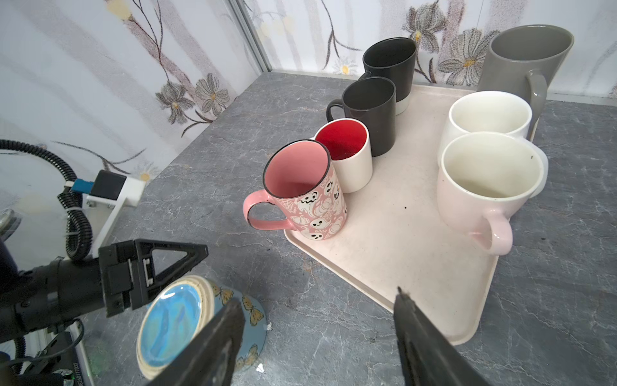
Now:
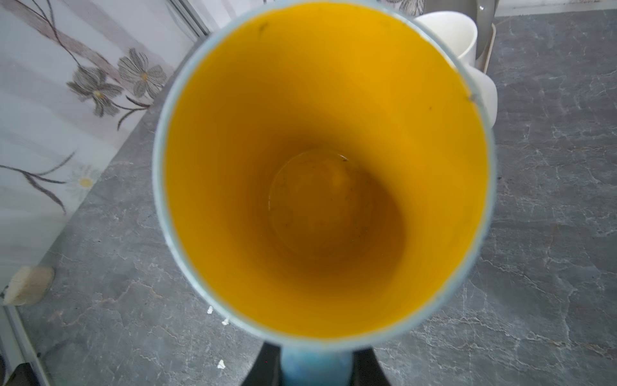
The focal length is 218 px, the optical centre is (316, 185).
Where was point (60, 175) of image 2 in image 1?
[128, 166]
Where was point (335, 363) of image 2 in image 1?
moved
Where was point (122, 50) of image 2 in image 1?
[202, 74]
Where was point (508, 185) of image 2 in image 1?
[553, 247]
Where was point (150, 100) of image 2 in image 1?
[213, 117]
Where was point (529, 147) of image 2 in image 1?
[573, 216]
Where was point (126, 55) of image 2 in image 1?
[204, 78]
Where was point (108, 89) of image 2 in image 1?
[183, 103]
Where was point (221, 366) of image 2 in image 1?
[259, 369]
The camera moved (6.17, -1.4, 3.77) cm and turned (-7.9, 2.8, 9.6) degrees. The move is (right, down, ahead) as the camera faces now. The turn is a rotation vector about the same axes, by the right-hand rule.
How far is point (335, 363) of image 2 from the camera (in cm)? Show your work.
Match in image 1: it moved, so can't triangulate
Estimated depth ≈ 6.0 cm
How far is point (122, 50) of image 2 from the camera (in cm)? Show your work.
Match in image 1: (202, 74)
Lens distortion: small, but non-square pixels can throw off triangulation
Estimated depth ≈ 52.6 cm
